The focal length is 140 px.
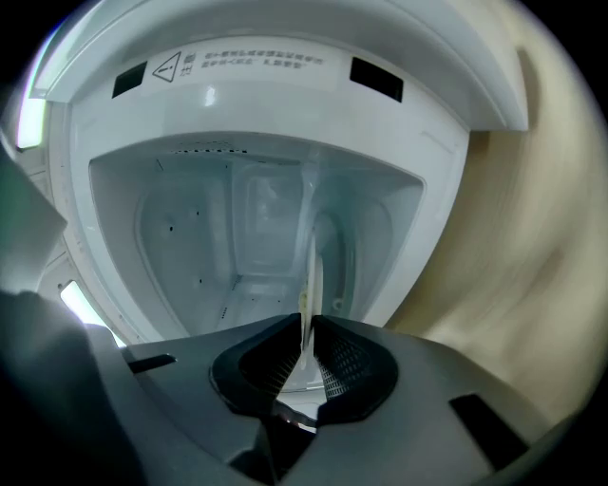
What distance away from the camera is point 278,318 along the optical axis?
9.1 cm

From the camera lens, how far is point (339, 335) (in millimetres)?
72

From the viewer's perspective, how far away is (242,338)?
0.205 feet

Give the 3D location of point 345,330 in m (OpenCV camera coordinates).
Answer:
(0.024, 0.052, 0.075)

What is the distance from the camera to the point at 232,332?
0.218 ft

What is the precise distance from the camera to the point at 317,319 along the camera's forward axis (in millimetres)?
96

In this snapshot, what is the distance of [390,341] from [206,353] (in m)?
0.089

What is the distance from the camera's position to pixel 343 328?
77 millimetres

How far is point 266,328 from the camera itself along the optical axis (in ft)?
0.250

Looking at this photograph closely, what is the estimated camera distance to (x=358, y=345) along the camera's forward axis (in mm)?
61

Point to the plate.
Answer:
[312, 276]

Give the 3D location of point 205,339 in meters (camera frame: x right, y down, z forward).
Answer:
(-0.050, 0.049, 0.055)
